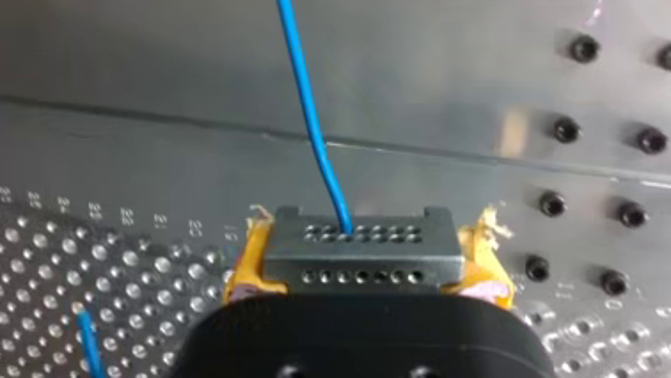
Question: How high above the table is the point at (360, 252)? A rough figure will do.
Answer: 0.12 metres

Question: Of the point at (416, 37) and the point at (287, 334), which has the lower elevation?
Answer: the point at (416, 37)

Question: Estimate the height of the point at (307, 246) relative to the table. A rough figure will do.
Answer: 0.12 metres

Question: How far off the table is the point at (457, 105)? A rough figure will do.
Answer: 0.00 metres

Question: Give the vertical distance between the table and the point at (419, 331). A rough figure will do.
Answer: 0.15 metres

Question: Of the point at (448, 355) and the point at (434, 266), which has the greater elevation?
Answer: the point at (448, 355)

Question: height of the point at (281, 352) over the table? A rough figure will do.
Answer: 0.16 metres

